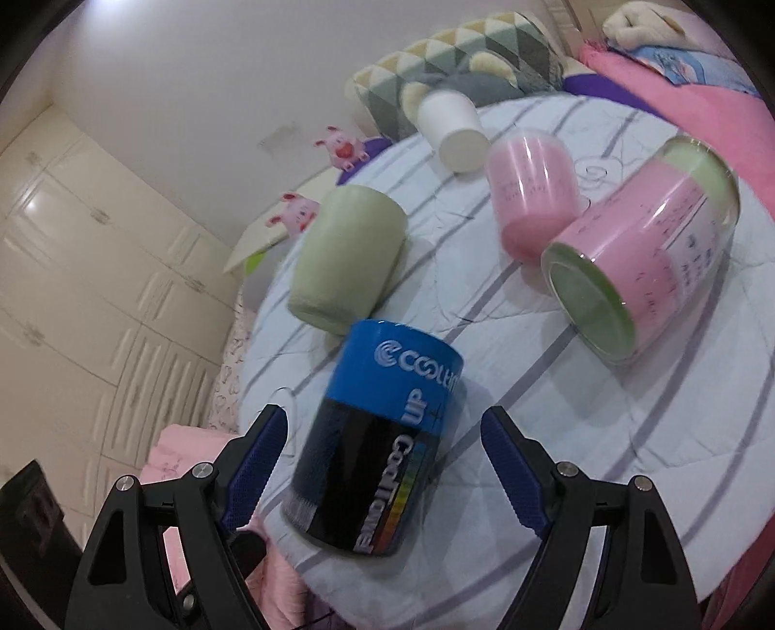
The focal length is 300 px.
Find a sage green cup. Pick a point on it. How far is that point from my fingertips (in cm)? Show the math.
Where the fingertips would meet: pixel (384, 414), depth ≈ 12.9 cm
Sage green cup: pixel (351, 248), depth ≈ 20.0 cm
Ahead = object depth - fingertip depth = 20.0 - 12.9 = 7.1 cm
Right of the fingertips ≈ -2.2 cm
Down from the fingertips ≈ -9.4 cm
Total distance = sqrt(ahead^2 + right^2 + down^2) = sqrt(7.1^2 + (-2.2)^2 + (-9.4)^2) = 12.0 cm
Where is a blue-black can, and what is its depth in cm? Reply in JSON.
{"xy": [372, 443], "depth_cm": 11.8}
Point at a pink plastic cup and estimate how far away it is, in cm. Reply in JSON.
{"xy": [531, 173], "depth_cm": 13.6}
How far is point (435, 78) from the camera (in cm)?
60.7
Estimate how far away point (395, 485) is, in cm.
11.5
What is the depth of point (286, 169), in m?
1.251
